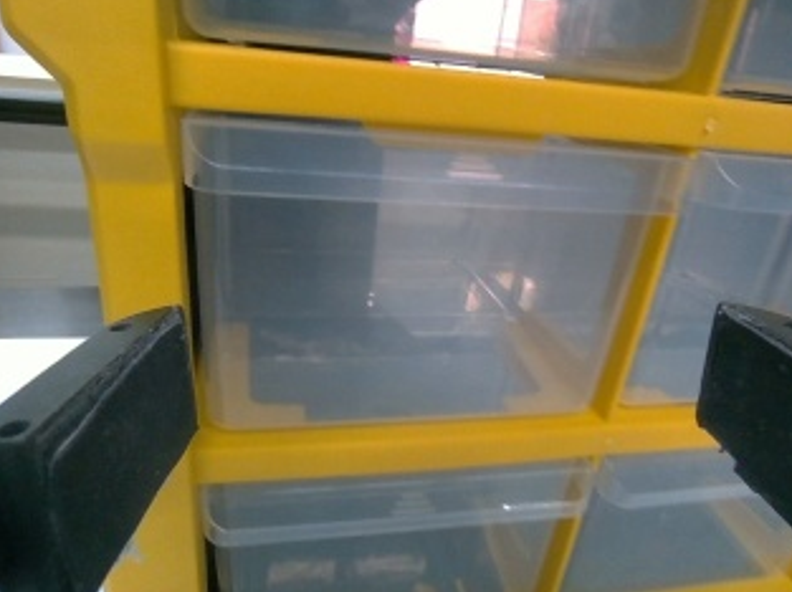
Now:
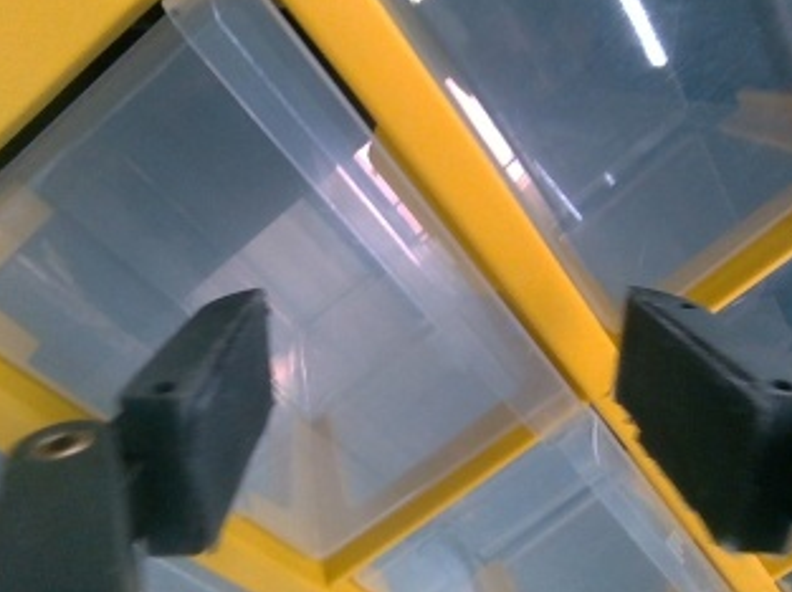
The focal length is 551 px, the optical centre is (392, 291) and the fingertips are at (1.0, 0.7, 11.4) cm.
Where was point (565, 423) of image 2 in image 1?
[687, 182]
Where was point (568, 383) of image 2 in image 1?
[665, 151]
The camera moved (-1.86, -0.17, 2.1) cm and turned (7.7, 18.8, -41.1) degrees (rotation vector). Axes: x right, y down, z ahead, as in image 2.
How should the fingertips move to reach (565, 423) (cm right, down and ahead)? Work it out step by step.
In image 1: (687, 182)
Lens distortion: small
With the camera's turn undone = (687, 182) rotated by (-7.7, -18.8, 41.1) degrees = (471, 398)
Shift in x = 471 - 565 = -94 px
Pixels from centre = 471 - 392 = 79 px
Depth = (focal length * move right - pixels from centre * move ahead) / shift = (551 * (-1.86) - 79 * 2.1) / (-94) = (-1024.86 - 165.9) / (-94) = -1190.76 / (-94) = 12.7 cm
Right of the camera = (x - centre x) * depth / focal length = (565 - 392) * 12.7 / 551 = 4.0 cm
Down from the camera = (y - centre y) * depth / focal length = (423 - 291) * 12.7 / 551 = 3.0 cm
From the fingertips = (right, down, depth) - fingertips = (4.0, 3.0, 12.7) - (1.0, 0.7, 11.4) = (3.0, 2.3, 1.3) cm
Would closing now pinch that exact spot? no
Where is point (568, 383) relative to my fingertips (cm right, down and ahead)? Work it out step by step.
In image 1: (665, 151)
Lens distortion: small
With the camera's turn undone = (665, 151) rotated by (-7.7, -18.8, 41.1) degrees = (474, 364)
Shift in x = 474 - 568 = -94 px
Pixels from centre = 474 - 392 = 82 px
Depth = (focal length * move right - pixels from centre * move ahead) / shift = (551 * (-1.86) - 82 * 2.1) / (-94) = (-1024.86 - 172.2) / (-94) = -1197.06 / (-94) = 12.7 cm
Right of the camera = (x - centre x) * depth / focal length = (568 - 392) * 12.7 / 551 = 4.1 cm
Down from the camera = (y - centre y) * depth / focal length = (383 - 291) * 12.7 / 551 = 2.1 cm
From the fingertips = (right, down, depth) - fingertips = (4.1, 2.1, 12.7) - (1.0, 0.7, 11.4) = (3.1, 1.4, 1.3) cm
Would closing now pinch that exact spot? maybe
